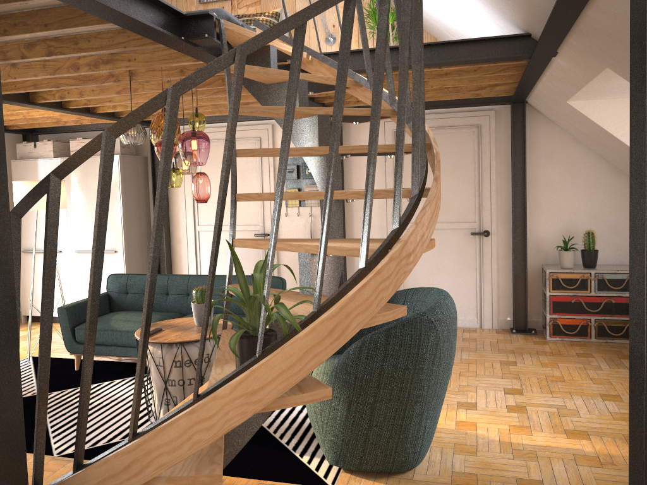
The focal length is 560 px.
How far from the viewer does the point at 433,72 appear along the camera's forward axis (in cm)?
431

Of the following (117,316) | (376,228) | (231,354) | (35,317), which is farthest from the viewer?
(35,317)

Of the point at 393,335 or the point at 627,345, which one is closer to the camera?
the point at 393,335

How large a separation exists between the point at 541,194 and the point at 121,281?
14.1ft

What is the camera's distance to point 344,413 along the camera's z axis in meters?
2.97

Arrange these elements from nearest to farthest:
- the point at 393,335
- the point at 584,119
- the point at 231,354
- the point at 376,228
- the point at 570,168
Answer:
the point at 231,354, the point at 393,335, the point at 584,119, the point at 570,168, the point at 376,228

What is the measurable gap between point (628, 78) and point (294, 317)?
7.52 feet

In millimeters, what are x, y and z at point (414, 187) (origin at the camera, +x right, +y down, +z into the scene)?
(398, -135, 2443)

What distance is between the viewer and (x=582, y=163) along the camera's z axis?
564 cm

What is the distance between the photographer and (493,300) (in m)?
5.93

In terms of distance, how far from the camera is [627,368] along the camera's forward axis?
461 centimetres

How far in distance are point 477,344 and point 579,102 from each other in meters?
2.41

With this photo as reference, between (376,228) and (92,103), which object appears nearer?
(92,103)

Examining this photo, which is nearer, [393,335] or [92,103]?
[393,335]

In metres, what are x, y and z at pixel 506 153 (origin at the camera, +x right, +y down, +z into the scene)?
(1.90, -0.68, 5.82)

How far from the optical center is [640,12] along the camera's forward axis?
1.20 meters

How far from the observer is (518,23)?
346cm

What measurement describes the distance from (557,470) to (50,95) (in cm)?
467

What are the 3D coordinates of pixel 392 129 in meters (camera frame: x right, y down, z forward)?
(0.75, -0.97, 6.08)

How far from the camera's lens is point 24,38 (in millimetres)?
3249

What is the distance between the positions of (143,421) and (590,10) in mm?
3652

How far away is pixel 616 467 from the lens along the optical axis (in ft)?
10.1

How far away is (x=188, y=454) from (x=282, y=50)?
2464mm
